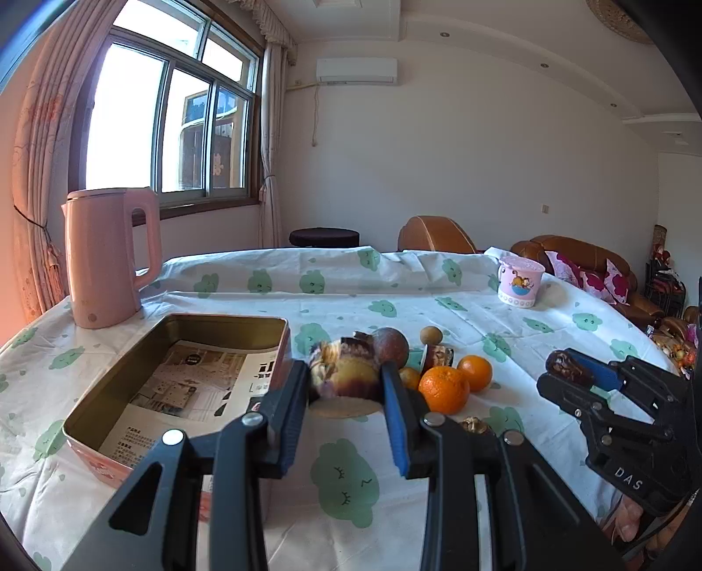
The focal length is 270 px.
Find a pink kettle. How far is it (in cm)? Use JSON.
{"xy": [115, 302], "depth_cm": 30.8}
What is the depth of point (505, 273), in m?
0.458
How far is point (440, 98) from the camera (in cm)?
194.2
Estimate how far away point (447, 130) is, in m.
2.066
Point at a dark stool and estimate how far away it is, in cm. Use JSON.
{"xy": [306, 236], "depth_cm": 210.1}
